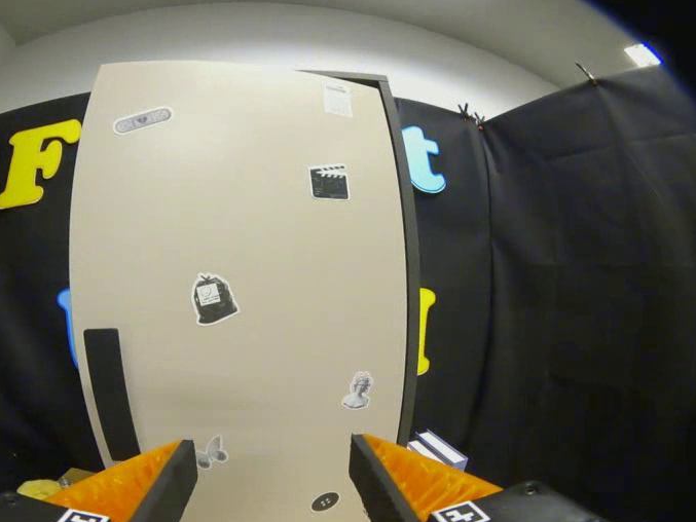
point column 558, row 290 distance from lens	91 centimetres
range delta point column 407, row 124 minus point column 41, row 103	50 centimetres
sensor-to-point column 199, row 53 distance	87 centimetres
d(point column 134, row 498, point column 430, row 429)	118 centimetres
estimated depth of point column 430, row 429	103 centimetres
more remote of point column 236, row 162 and point column 134, row 498	point column 236, row 162
